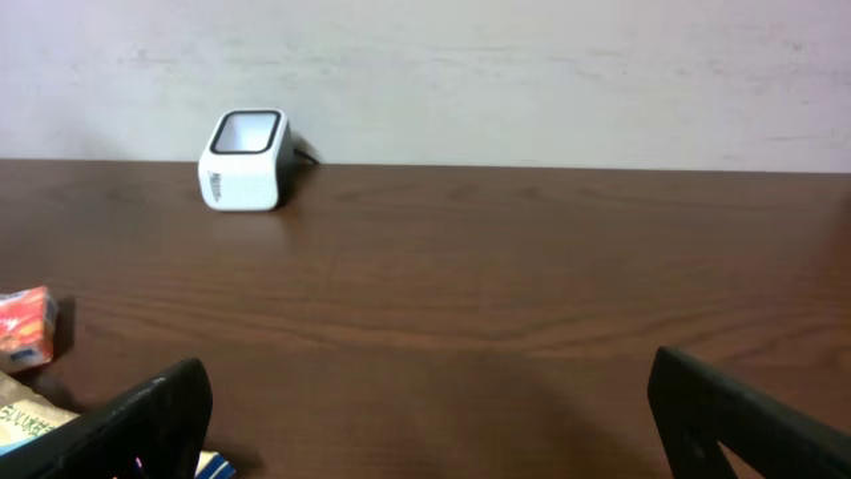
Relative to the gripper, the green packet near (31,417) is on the left.
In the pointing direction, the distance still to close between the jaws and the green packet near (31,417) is 9 cm.
